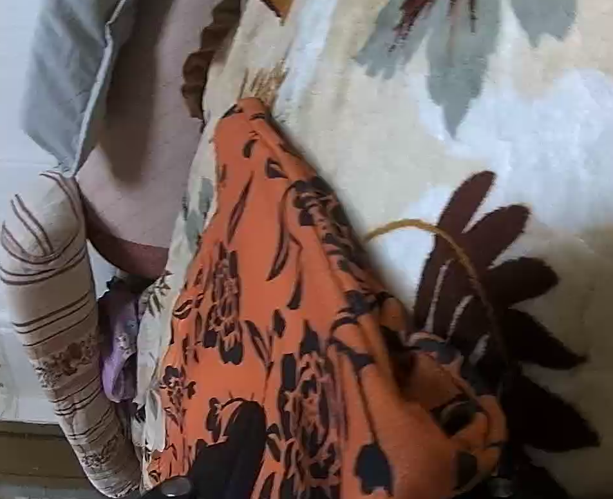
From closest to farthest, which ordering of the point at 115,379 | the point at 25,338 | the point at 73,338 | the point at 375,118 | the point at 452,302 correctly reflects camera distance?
the point at 452,302 < the point at 375,118 < the point at 25,338 < the point at 73,338 < the point at 115,379

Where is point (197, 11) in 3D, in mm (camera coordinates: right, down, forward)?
(-127, -275, 382)

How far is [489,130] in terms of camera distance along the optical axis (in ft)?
0.347

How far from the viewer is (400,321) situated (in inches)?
4.79

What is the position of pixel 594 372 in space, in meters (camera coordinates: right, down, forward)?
(0.064, 0.025, 0.068)

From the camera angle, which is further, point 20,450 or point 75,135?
point 20,450

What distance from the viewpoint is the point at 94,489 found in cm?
99.2

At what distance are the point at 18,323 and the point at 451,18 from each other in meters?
0.606

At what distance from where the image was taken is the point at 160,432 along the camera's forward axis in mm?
557

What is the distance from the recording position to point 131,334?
633mm

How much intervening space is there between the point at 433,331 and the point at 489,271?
2.9 centimetres

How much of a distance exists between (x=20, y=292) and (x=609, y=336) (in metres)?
0.597

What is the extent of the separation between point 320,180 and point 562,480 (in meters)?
0.160

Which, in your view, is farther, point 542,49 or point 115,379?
point 115,379

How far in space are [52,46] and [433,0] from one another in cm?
41.7

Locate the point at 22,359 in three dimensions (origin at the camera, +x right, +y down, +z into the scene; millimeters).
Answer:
(-928, 312, 1005)

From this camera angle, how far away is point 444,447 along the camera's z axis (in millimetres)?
72

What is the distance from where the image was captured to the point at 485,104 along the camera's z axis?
4.23 inches

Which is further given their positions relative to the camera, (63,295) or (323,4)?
(63,295)

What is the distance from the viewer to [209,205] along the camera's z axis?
410 mm

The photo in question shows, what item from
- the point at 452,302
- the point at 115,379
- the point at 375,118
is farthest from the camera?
the point at 115,379

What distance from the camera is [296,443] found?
0.408ft

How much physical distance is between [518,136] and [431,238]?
0.150 ft
